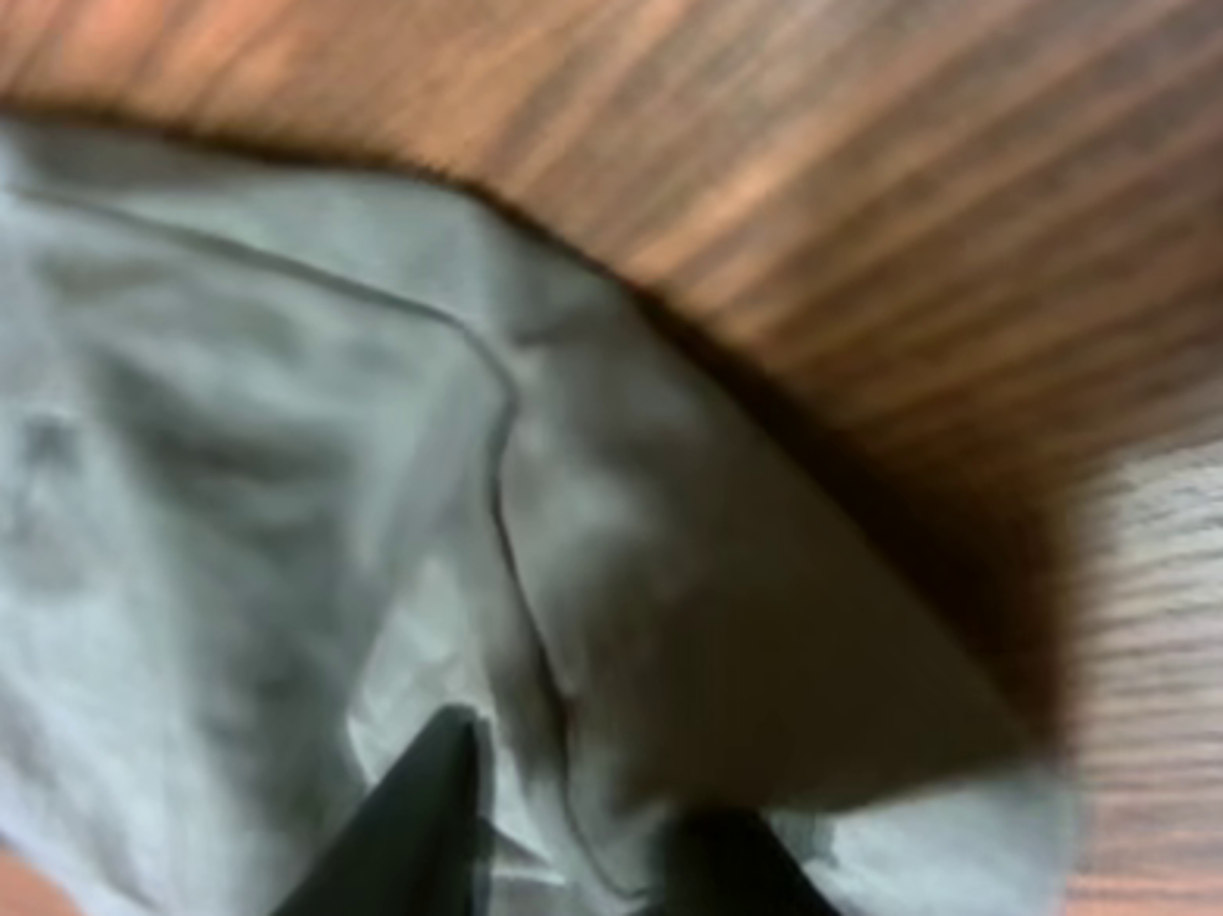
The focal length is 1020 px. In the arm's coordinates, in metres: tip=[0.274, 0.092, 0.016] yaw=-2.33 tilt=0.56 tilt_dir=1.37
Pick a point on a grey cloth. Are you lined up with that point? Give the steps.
Grey cloth: at (352, 481)
Going straight down, the gripper lands at: (571, 729)
Offset right in the image ≈ -0.037 m
Offset up in the image ≈ 0.000 m
Image right, in the arm's axes = (cos(yaw), sin(yaw)) = (cos(-2.33), sin(-2.33)) = (-0.688, -0.725)
Image up, in the arm's axes = (-sin(yaw), cos(yaw)) = (0.725, -0.688)
Move = offset right × image right + offset up × image up = -0.037 × (-0.688, -0.725) + 0.000 × (0.725, -0.688) = (0.025, 0.027) m
Goal = tip + move = (0.274, 0.092) + (0.025, 0.027) = (0.299, 0.119) m
Distance to move = √(0.025² + 0.027²) = 0.037 m
Lined up (within 0.02 m)? 0.037 ≥ 0.02, so no
